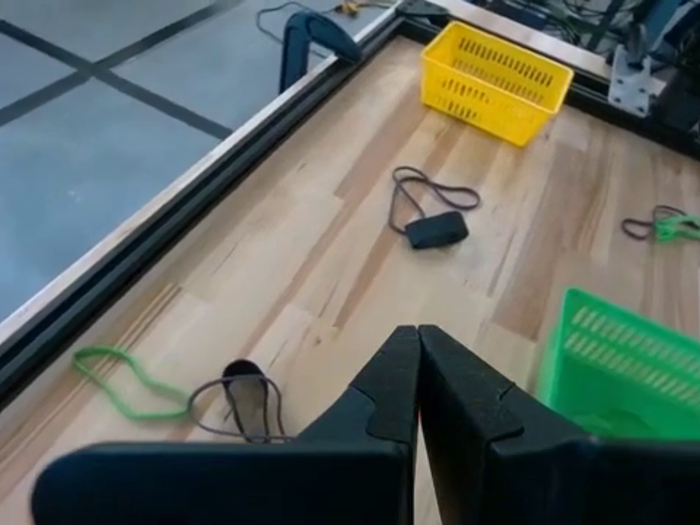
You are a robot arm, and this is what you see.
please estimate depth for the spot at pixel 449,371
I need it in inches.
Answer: About 3.1 in from the camera.
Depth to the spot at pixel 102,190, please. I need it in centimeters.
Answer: I'd estimate 153.6 cm.
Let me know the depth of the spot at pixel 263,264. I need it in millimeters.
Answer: That's 360 mm.
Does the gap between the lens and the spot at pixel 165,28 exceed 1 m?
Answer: yep
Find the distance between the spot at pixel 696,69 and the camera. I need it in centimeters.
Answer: 50.7 cm.
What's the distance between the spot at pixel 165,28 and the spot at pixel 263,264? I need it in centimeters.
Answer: Just about 228.3 cm.
